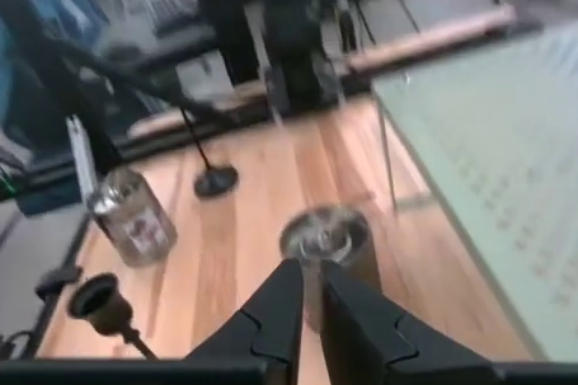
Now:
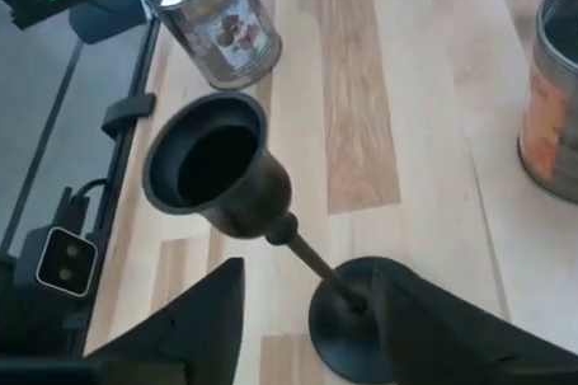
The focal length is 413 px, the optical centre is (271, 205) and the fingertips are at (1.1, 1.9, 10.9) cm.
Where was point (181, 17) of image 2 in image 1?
[106, 219]
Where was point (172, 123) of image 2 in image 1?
[83, 285]
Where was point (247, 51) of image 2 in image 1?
[150, 241]
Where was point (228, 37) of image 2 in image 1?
[137, 232]
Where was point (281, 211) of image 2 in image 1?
[125, 322]
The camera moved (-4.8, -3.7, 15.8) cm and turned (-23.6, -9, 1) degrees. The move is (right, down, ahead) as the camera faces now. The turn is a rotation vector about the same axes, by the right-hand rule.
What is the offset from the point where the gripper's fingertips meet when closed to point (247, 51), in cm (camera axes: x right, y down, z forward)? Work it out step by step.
In image 1: (150, 241)
Lens distortion: small
With the camera's turn undone = (150, 241) rotated by (23.6, 9, -1) degrees = (214, 69)
Parallax in x = 214 - 247 = -33 px
Pixels from centre = 214 - 271 = -57 px
Depth = (focal length * move right - pixels from centre * move ahead) / parallax = (413 * (-4.8) - (-57) * 15.8) / (-33) = (-1982.4 - (-900.6)) / (-33) = -1081.8 / (-33) = 32.8 cm
Right of the camera = (x - centre x) * depth / focal length = (247 - 271) * 32.8 / 413 = -1.9 cm
Down from the camera = (y - centre y) * depth / focal length = (51 - 205) * 32.8 / 413 = -12.2 cm
From the fingertips = (right, down, depth) - fingertips = (-1.9, -12.2, 32.8) - (1.1, 1.9, 10.9) = (-3.0, -14.1, 21.9) cm
Would closing now pinch that exact spot? no
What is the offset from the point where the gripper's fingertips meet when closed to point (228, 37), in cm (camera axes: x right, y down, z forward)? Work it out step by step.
In image 1: (137, 232)
Lens distortion: small
With the camera's turn undone = (137, 232) rotated by (23.6, 9, -1) degrees = (200, 60)
Parallax in x = 200 - 228 = -28 px
Pixels from centre = 200 - 271 = -71 px
Depth = (focal length * move right - pixels from centre * move ahead) / parallax = (413 * (-4.8) - (-71) * 15.8) / (-28) = (-1982.4 - (-1121.8)) / (-28) = -860.6 / (-28) = 30.7 cm
Right of the camera = (x - centre x) * depth / focal length = (228 - 271) * 30.7 / 413 = -3.2 cm
Down from the camera = (y - centre y) * depth / focal length = (37 - 205) * 30.7 / 413 = -12.5 cm
From the fingertips = (right, down, depth) - fingertips = (-3.2, -12.5, 30.7) - (1.1, 1.9, 10.9) = (-4.3, -14.4, 19.8) cm
Would closing now pinch that exact spot? no
